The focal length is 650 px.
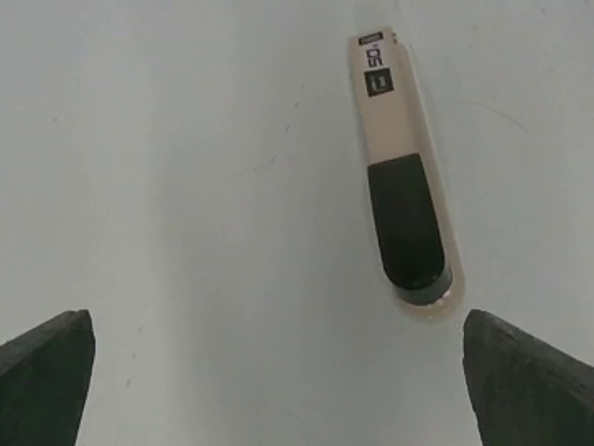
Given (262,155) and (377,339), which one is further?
(262,155)

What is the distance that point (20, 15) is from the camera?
46.2 cm

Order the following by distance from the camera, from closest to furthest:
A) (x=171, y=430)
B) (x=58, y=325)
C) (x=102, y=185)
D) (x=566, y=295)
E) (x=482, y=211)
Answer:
1. (x=58, y=325)
2. (x=566, y=295)
3. (x=482, y=211)
4. (x=171, y=430)
5. (x=102, y=185)

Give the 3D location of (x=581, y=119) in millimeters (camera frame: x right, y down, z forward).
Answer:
(141, -51, 324)

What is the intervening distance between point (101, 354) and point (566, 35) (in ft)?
1.03

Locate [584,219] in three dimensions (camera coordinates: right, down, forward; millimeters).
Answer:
(139, -1, 313)

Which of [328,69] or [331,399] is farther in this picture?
[328,69]

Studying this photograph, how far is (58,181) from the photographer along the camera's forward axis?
1.373 ft

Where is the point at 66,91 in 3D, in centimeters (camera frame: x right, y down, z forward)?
(-15.5, -8.8, 43.3)

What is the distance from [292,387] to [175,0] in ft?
0.84

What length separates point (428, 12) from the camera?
362mm

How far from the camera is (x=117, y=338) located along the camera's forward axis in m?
0.38

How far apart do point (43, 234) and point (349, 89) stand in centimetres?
21.6

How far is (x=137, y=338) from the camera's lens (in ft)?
1.23

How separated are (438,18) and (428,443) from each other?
0.23 meters

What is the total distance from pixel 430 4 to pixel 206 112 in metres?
0.14

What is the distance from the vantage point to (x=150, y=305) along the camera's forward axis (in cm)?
37.7

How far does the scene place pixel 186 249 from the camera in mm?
377

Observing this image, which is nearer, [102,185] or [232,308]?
[232,308]

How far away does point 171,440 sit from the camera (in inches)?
13.98

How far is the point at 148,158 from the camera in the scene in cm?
40.0

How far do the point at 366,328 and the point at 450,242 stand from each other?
0.06 m

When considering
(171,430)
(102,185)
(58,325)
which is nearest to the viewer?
(58,325)
